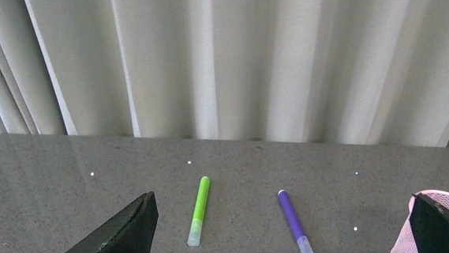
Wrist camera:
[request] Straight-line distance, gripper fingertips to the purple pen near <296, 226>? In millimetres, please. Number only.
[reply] 374
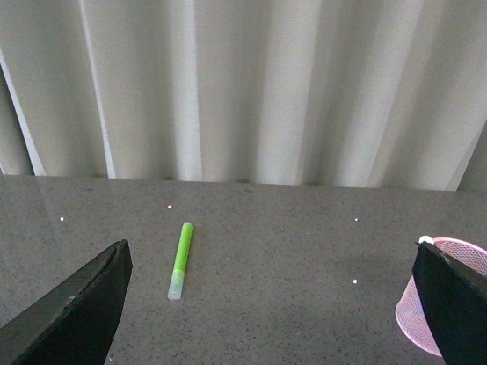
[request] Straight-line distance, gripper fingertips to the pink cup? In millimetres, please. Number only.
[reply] 45
